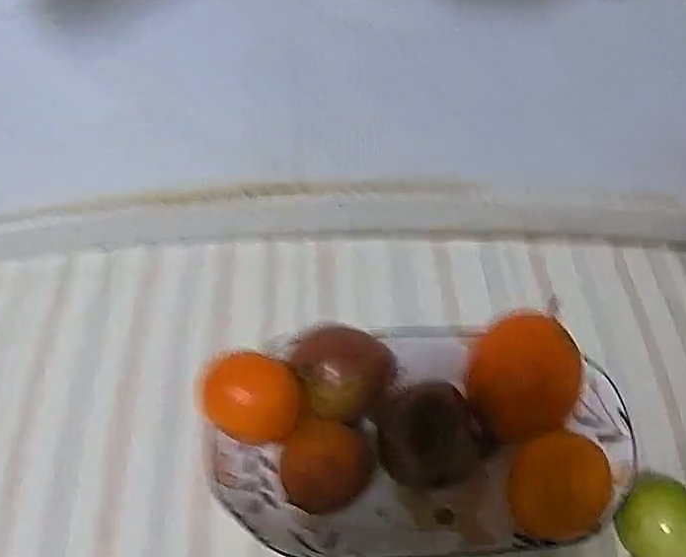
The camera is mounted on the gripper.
pixel (425, 116) camera range: 0.45 meters
measured depth of pixel (334, 280): 0.48 meters
depth order pixel (43, 73) vs pixel (681, 226) - farther: pixel (681, 226)
Distance (pixel (681, 226), pixel (197, 133)): 0.44 meters
pixel (282, 316) depth value: 0.46 meters
